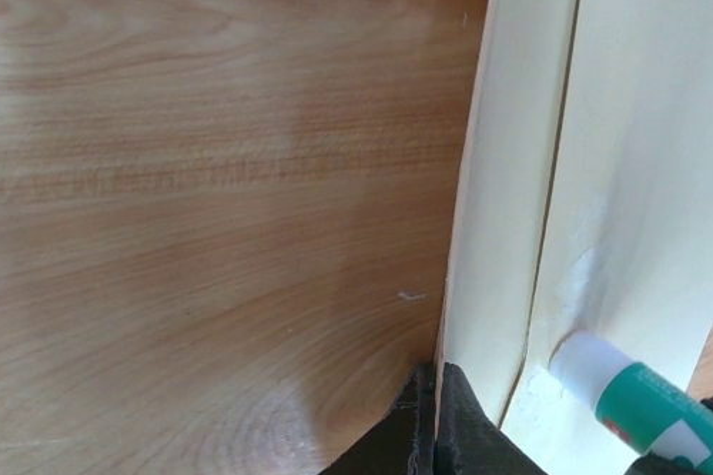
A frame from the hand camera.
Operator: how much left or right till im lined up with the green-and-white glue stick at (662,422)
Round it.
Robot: right 2 inches
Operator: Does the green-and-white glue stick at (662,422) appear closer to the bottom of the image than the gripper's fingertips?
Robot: yes
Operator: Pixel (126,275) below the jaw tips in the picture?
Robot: no
